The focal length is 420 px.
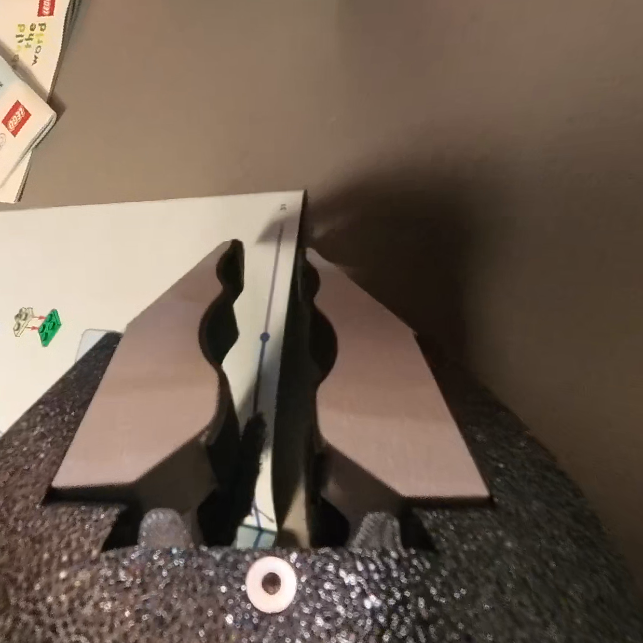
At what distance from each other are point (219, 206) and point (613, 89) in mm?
136

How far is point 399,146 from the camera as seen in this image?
0.500 feet

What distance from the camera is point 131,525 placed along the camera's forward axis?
61mm

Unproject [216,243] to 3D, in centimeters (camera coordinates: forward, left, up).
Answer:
(15.7, 4.2, 3.1)

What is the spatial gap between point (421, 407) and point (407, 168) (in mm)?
99

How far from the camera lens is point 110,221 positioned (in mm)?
171

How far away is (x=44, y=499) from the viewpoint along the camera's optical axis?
0.194ft

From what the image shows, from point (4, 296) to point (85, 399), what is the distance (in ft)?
0.449

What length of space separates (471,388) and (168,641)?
6.5 centimetres

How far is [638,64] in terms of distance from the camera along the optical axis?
5.47 inches

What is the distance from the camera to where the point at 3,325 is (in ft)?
0.530

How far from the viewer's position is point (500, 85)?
0.482ft

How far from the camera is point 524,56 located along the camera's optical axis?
0.481 feet

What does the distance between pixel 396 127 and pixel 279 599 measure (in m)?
0.149

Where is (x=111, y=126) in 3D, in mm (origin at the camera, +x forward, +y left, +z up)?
(184, 103, 95)

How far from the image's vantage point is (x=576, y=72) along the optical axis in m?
0.142

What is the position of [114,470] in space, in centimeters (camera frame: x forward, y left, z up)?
(6.4, 3.3, -2.3)
